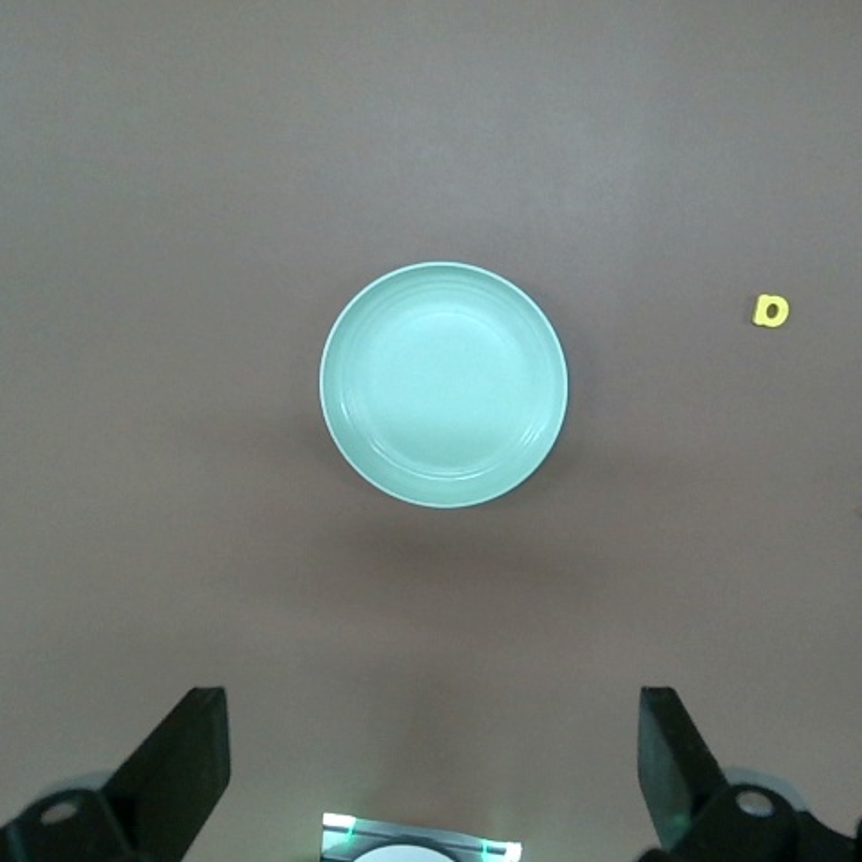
What's the actual width across the round pale mint-green plate at pixel (444, 363)?
a) 8 inches
b) 4 inches
c) 15 inches
Answer: a
What distance is the round pale mint-green plate at pixel (444, 363) from the camera at?
a) 46 inches
b) 11 inches
c) 94 inches
d) 22 inches
Answer: d
